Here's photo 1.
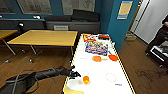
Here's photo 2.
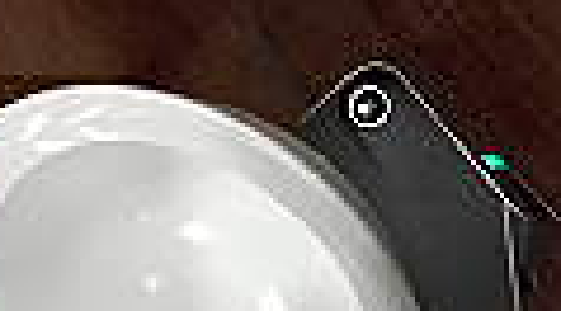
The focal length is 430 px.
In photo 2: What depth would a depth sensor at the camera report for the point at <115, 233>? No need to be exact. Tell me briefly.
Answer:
The point at <115, 233> sits 17 cm from the camera.
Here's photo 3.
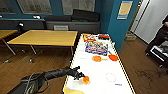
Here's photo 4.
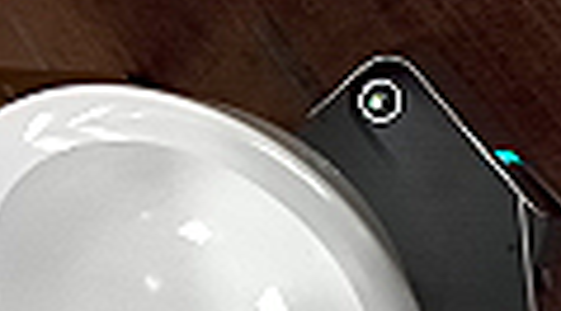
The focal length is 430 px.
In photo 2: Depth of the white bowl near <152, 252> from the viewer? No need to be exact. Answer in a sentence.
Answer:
The white bowl near <152, 252> is at a depth of 17 cm.
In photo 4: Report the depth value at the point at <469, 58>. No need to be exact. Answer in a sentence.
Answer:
The point at <469, 58> lies at roughly 72 cm from the camera.
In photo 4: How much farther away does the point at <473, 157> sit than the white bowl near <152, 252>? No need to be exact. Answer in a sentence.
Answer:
Behind the white bowl near <152, 252>, at a greater camera distance, sits the point at <473, 157>, by 29 cm.
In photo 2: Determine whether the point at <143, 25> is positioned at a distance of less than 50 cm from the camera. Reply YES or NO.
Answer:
NO
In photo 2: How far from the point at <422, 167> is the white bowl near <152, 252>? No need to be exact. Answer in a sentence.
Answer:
From the white bowl near <152, 252> to the point at <422, 167> it is 40 cm.
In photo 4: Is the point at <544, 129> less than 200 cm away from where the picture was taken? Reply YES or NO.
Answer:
YES
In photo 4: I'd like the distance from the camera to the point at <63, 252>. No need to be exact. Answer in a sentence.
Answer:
The distance from the camera to the point at <63, 252> is 16 cm.
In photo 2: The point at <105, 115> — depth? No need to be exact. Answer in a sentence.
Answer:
The point at <105, 115> appears at a camera distance of 14 cm.
